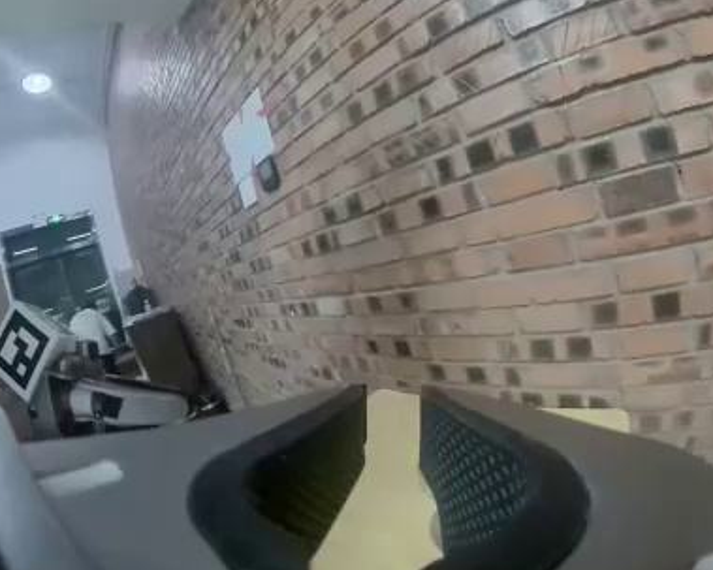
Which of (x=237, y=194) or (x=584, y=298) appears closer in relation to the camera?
(x=584, y=298)

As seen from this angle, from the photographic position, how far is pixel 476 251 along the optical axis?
18.55 inches

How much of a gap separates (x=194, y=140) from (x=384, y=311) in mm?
1174

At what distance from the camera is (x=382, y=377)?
77.5 cm

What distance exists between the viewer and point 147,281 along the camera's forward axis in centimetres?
346.4

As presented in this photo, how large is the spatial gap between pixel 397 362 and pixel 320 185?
486mm

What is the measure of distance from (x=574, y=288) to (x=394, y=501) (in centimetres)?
46.1

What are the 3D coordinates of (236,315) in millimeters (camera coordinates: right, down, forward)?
(-597, 155, 1383)

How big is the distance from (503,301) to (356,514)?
447mm

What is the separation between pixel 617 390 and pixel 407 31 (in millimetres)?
760

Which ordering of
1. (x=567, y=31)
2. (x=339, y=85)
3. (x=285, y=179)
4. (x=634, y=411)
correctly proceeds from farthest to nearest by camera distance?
1. (x=285, y=179)
2. (x=339, y=85)
3. (x=634, y=411)
4. (x=567, y=31)

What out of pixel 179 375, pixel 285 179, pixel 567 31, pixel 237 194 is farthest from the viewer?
pixel 179 375

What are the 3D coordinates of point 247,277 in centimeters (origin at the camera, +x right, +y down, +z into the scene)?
(-44.5, -2.6, 113.9)

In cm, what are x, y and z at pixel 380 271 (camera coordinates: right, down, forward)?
(5.5, -3.0, 64.4)

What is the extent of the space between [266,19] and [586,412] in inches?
48.85

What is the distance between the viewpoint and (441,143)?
17.42 inches

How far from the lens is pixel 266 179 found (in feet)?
2.70

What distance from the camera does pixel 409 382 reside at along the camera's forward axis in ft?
2.33

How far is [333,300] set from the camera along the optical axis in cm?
79.6

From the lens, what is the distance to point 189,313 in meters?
2.16

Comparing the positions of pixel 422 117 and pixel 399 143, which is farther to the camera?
pixel 399 143

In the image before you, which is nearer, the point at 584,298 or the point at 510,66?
the point at 510,66

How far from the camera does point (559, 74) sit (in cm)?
27.7
